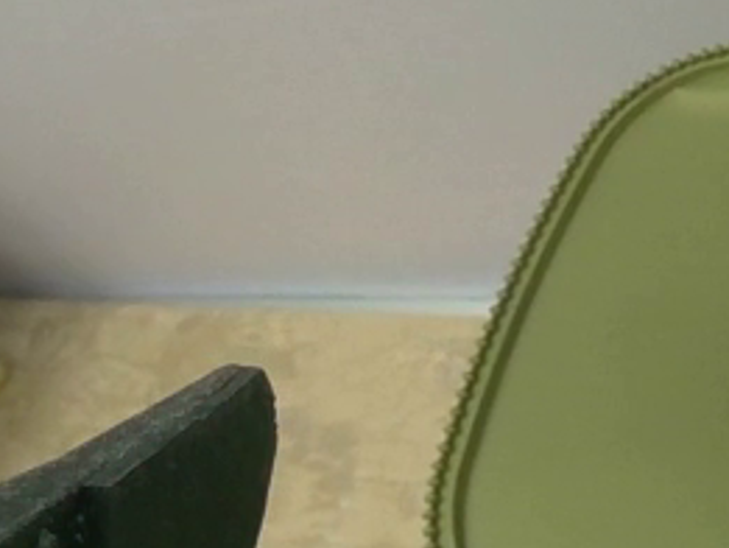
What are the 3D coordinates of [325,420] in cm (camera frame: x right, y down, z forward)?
(-2.0, 8.7, 74.3)

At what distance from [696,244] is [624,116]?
0.178 ft

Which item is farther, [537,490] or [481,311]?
[481,311]

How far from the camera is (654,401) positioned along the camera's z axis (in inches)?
11.66

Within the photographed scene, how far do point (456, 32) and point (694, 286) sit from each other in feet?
0.864

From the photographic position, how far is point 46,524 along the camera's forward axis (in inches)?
4.01

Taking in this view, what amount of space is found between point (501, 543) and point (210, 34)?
376 mm

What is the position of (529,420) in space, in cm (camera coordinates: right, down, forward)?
(4.3, 3.8, 31.1)

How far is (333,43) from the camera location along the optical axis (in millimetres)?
582

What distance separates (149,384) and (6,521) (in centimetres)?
73.8

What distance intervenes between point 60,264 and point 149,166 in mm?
179

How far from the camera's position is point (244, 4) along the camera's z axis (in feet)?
1.903

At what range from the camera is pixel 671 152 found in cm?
33.5

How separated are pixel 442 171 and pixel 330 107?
66 mm

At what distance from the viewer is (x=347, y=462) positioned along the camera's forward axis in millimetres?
717

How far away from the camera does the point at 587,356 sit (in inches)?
12.32

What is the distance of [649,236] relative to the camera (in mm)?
323

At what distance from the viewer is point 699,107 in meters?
0.338

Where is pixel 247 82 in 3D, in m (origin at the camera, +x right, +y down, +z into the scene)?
(-0.055, -0.096, 0.634)
